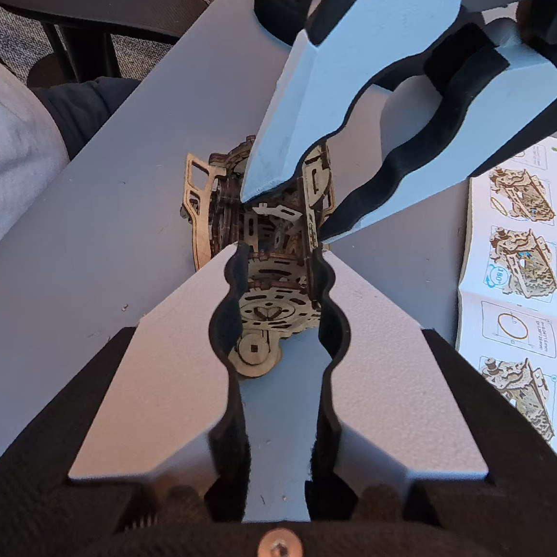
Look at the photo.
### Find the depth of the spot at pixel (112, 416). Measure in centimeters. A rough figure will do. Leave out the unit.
7

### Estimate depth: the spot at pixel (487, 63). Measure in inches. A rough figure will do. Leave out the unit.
5

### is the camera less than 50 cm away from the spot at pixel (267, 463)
yes

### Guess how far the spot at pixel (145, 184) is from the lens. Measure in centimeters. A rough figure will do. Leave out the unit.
25

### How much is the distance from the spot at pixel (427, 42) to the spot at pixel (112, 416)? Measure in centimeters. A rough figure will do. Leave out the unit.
12

